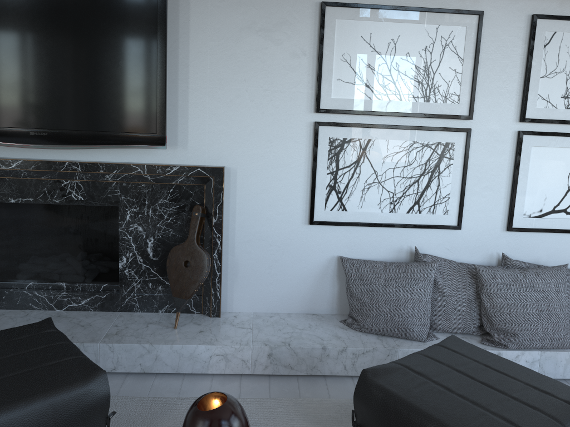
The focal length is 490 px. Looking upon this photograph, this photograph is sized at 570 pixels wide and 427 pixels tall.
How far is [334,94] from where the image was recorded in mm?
2415

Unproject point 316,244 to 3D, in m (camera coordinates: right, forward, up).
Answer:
(0.16, 2.55, -0.26)

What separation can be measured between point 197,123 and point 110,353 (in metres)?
1.13

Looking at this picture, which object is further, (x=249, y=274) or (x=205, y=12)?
(x=249, y=274)

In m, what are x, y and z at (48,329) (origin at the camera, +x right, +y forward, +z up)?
(-0.86, 1.79, -0.49)

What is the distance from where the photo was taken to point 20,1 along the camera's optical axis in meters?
2.18

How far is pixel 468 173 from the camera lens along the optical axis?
253cm

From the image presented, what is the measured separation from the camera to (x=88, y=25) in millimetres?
2208

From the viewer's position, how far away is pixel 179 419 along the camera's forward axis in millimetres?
1905

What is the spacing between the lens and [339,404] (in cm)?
205

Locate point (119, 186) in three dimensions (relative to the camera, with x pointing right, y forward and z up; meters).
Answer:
(-0.81, 2.42, 0.04)

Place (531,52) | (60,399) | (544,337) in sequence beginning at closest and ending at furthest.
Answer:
(60,399) → (544,337) → (531,52)

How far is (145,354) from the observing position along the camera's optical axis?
219 centimetres

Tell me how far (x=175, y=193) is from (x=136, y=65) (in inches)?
24.7

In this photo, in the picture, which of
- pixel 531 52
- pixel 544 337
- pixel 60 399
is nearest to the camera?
pixel 60 399

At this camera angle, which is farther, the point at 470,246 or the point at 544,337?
the point at 470,246

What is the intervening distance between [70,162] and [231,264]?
923mm

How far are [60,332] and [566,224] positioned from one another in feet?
8.03

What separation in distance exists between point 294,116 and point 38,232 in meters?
1.41

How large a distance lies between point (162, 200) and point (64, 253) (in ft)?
1.91

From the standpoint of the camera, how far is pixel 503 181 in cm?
255

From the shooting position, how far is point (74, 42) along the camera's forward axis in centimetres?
222

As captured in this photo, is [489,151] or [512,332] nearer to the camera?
[512,332]
